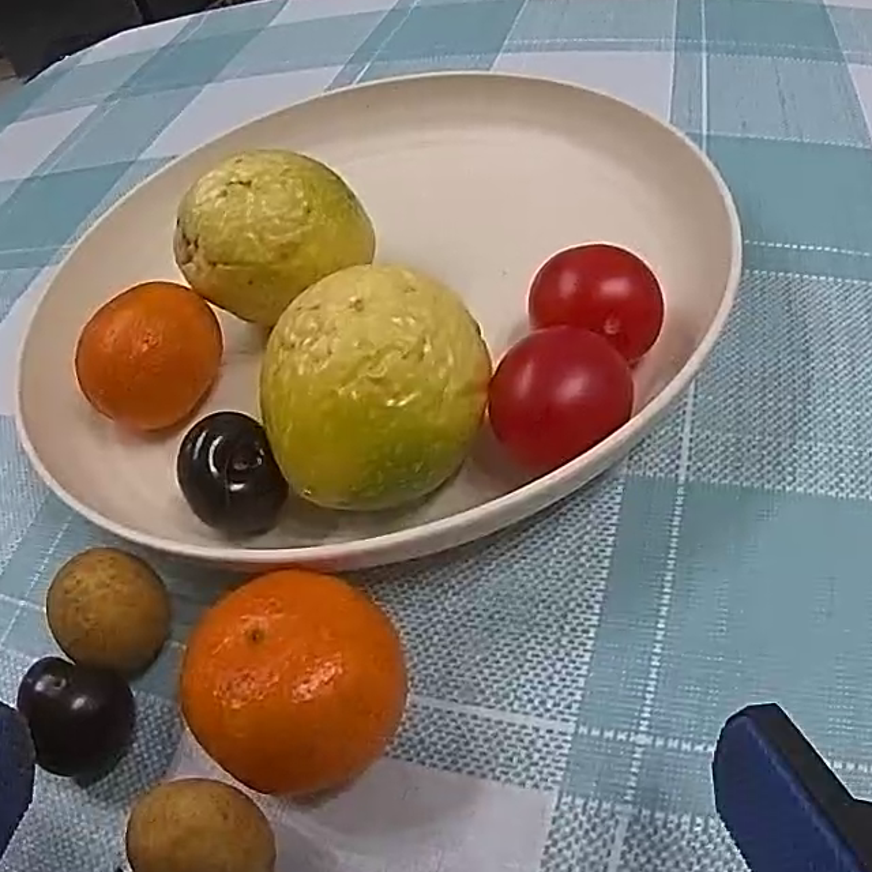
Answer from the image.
If you convert top-origin pixel y to y-up coordinates using y' = height - y, which has the smaller y', the orange at [290, 669] or the red tomato at [593, 288]?
The orange.
Suppose the orange at [290, 669] and the red tomato at [593, 288] switched positions. On which side of the red tomato at [593, 288] would the orange at [290, 669] then be, right or left?
Right.
If this photo were flipped upside down, would the red tomato at [593, 288] appear below the orange at [290, 669]?
Yes.
If tape were laid horizontally from the left edge of the picture, which would it reach using less tape, the orange at [290, 669] or the red tomato at [593, 288]?
The orange.
